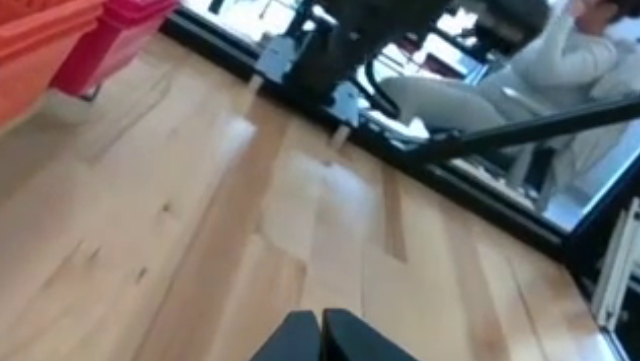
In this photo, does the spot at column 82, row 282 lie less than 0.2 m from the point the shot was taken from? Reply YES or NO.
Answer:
NO
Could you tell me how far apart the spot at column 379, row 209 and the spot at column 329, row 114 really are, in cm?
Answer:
Roughly 14.6 cm.
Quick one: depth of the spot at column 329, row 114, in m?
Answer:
About 0.708 m.
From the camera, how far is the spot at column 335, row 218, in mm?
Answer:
About 542 mm.
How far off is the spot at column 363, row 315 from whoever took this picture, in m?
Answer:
About 0.438 m from the camera.
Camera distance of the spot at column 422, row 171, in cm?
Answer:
73.9 cm from the camera.
